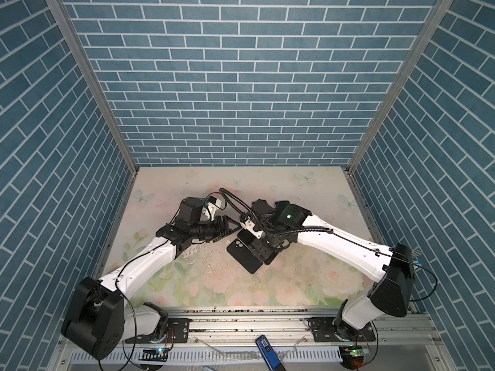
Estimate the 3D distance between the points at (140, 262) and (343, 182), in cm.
107.2
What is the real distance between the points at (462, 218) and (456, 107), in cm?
32.9
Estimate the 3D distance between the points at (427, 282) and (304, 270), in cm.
40.4
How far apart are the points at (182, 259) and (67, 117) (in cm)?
65.2
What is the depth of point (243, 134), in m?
1.105
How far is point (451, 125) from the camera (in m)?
0.693
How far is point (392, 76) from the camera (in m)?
0.904
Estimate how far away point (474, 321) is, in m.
0.632
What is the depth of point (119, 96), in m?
0.955
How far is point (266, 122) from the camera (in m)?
1.052
